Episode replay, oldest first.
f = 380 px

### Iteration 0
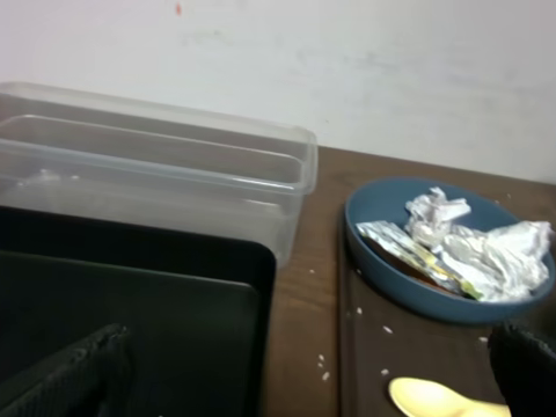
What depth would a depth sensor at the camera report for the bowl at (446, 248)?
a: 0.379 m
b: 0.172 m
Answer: a: 0.379 m
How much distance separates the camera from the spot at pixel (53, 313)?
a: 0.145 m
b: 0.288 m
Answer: b: 0.288 m
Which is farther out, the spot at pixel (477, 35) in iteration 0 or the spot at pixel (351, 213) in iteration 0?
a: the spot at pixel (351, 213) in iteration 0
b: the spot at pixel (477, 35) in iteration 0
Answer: b: the spot at pixel (477, 35) in iteration 0

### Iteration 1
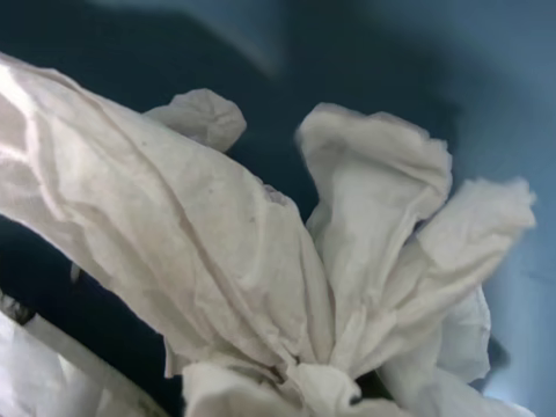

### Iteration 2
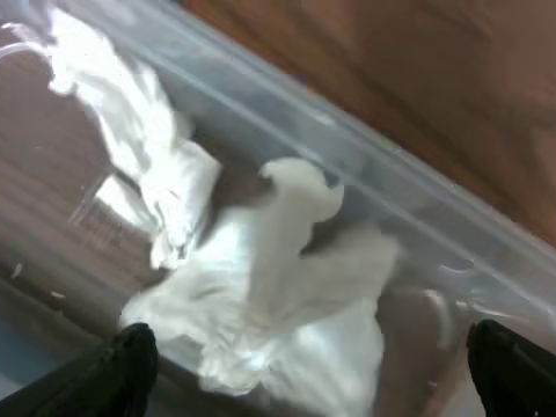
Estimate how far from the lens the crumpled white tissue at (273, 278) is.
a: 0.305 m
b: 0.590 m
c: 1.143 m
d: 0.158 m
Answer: d: 0.158 m
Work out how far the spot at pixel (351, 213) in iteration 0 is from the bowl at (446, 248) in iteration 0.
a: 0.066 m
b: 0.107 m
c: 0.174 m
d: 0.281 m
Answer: b: 0.107 m
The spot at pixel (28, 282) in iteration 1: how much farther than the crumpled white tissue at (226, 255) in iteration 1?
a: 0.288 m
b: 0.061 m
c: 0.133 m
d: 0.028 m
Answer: d: 0.028 m

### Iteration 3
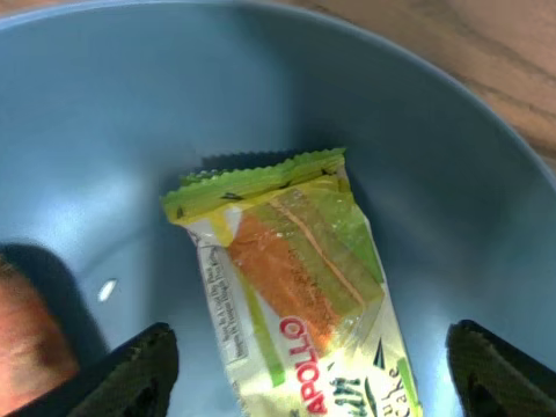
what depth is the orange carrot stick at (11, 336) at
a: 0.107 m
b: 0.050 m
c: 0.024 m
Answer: a: 0.107 m
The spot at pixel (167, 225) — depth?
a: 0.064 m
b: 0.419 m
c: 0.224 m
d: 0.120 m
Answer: d: 0.120 m
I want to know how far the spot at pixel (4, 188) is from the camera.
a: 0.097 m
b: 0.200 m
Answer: a: 0.097 m
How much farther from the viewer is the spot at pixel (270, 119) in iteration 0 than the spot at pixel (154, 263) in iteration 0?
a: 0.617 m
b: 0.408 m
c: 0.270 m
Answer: c: 0.270 m
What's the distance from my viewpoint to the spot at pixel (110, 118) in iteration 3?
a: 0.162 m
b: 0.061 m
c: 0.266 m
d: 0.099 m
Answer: d: 0.099 m
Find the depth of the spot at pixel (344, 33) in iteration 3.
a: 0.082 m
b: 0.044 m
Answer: a: 0.082 m
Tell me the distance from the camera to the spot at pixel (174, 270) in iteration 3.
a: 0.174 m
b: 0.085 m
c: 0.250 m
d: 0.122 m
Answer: d: 0.122 m
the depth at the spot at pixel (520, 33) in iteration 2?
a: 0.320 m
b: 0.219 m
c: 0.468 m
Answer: b: 0.219 m
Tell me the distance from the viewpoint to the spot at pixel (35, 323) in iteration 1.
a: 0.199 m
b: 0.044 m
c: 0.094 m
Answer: c: 0.094 m
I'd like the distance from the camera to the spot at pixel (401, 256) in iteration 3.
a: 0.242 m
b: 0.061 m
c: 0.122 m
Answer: c: 0.122 m
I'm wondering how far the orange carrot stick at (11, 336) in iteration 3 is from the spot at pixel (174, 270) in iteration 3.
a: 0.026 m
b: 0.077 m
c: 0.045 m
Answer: c: 0.045 m
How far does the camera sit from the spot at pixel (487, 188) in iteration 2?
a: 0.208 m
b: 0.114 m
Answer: a: 0.208 m
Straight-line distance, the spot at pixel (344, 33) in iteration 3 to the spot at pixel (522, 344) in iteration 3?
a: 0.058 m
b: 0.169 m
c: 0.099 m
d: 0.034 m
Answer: c: 0.099 m
